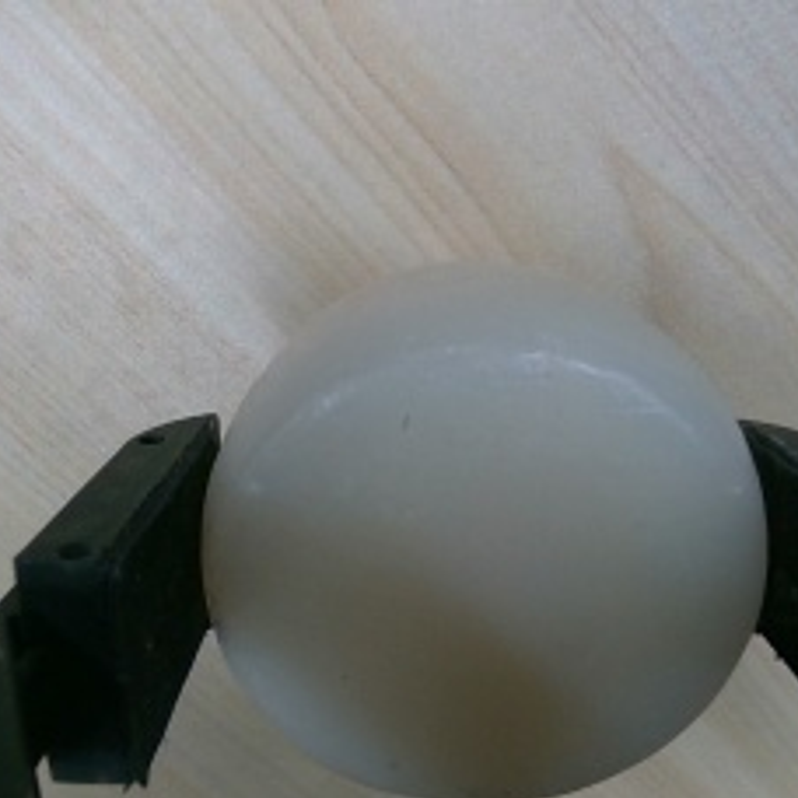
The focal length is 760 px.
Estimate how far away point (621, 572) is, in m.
0.075
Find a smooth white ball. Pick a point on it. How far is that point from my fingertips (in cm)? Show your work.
Where the fingertips would meet: pixel (467, 478), depth ≈ 11.2 cm
Smooth white ball: pixel (484, 523), depth ≈ 7.4 cm
Forward = object depth - fingertip depth = 7.4 - 11.2 = -3.8 cm
Right of the fingertips ≈ -0.1 cm
Down from the fingertips ≈ 0.2 cm
Straight-line distance = √(forward² + right² + down²) = √((-3.8)² + (-0.1)² + 0.2²) = 3.8 cm
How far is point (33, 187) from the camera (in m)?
0.128
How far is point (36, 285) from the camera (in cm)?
13.4
